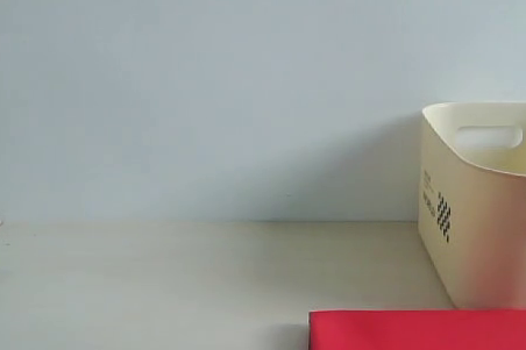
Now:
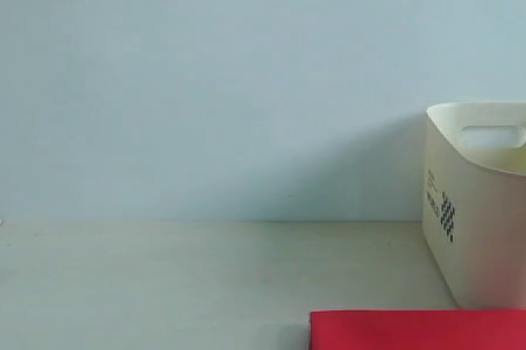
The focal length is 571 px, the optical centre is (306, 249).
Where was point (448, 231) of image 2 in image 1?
[444, 232]
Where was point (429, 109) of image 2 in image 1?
[425, 110]
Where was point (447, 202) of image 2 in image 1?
[443, 203]
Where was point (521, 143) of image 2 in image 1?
[517, 143]
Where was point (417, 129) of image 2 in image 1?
[414, 129]
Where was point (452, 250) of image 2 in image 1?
[448, 250]
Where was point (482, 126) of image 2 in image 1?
[478, 126]
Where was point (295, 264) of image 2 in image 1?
[291, 265]
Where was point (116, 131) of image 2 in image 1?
[112, 133]
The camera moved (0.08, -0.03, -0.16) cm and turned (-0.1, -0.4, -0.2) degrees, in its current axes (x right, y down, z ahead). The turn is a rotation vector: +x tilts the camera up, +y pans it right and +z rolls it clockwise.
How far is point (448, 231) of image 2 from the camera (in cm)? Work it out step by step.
Same point in image 1: (444, 232)
Lens distortion: small
With the camera's turn undone = (444, 232) rotated by (0.1, 0.4, 0.2) degrees = (448, 231)
Parallax in x = 448 - 448 = 0 px, too small to triangulate
Depth by eye ≈ 51.3 cm
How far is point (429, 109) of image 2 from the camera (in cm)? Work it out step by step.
Same point in image 1: (425, 110)
Lens distortion: small
With the camera's turn undone = (425, 110) rotated by (0.1, 0.4, 0.2) degrees = (430, 109)
Parallax in x = 430 - 429 = 1 px, too small to triangulate
Depth by eye ≈ 58.7 cm
